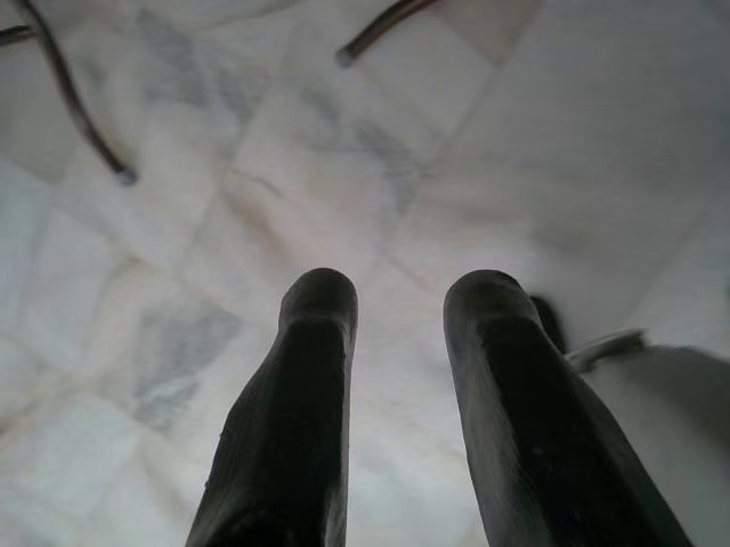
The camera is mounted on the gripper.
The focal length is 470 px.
Say the depth of the pale floor @ 228,206.
Estimated at 715 mm.
What's the camera depth reading for the spot at pixel 253,127?
Roughly 701 mm.
What distance separates the spot at pixel 435,519 from the camera?
That's 666 mm.
Which of the spot at pixel 266,140 and the spot at pixel 54,184 is the camera farther from?
It would be the spot at pixel 54,184.
Find the distance between the spot at pixel 300,137 and the camera.
Maybe 684 mm.
Any idea how far the spot at pixel 54,184 is from the spot at pixel 300,137?
Approximately 481 mm.
How far apart, point to point, are the pale floor @ 228,206 and the spot at pixel 266,140?
Straight line: 116 mm.
What's the depth of the spot at pixel 160,288 in this frame?
I'd estimate 752 mm.
